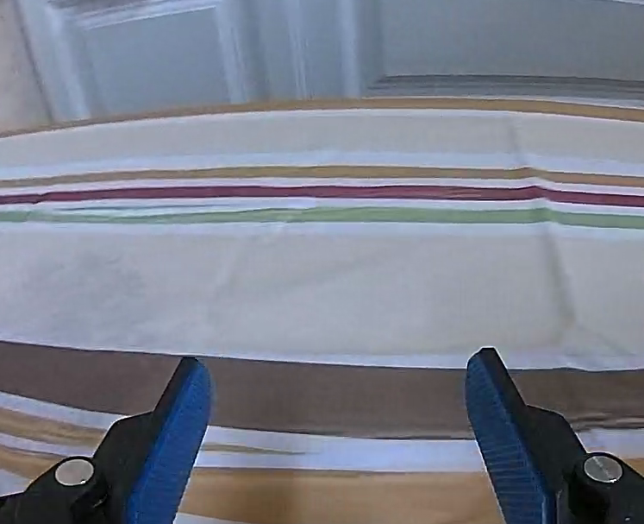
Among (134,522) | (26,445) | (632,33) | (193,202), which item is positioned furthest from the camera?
(632,33)

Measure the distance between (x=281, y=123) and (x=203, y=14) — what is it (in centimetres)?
33.1

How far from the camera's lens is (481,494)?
0.16m

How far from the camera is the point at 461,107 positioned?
355 mm

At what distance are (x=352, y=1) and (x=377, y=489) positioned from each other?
0.57m

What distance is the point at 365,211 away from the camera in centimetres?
27.4

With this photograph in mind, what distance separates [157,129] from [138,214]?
0.11m

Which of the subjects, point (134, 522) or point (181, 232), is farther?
point (181, 232)

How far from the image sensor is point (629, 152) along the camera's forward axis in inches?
11.73

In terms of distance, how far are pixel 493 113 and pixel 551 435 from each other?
304 mm

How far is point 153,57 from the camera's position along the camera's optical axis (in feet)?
2.06

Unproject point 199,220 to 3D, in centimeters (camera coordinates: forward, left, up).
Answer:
(28.1, 6.7, 2.2)

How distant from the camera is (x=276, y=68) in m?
0.64

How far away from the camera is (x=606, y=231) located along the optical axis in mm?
244

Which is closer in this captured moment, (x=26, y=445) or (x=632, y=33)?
(x=26, y=445)

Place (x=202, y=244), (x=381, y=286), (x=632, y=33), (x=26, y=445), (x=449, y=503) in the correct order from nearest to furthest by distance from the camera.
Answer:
(x=449, y=503), (x=26, y=445), (x=381, y=286), (x=202, y=244), (x=632, y=33)

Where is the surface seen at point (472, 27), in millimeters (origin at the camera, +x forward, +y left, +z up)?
(587, -184, 287)

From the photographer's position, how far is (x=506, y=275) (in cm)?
22.8

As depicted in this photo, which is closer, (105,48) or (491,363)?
(491,363)

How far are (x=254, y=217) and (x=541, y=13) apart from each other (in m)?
0.50

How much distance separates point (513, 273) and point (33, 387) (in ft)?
0.72

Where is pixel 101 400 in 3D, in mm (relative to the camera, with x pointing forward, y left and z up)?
(196, 89, -57)

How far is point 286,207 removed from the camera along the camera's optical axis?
0.28 metres
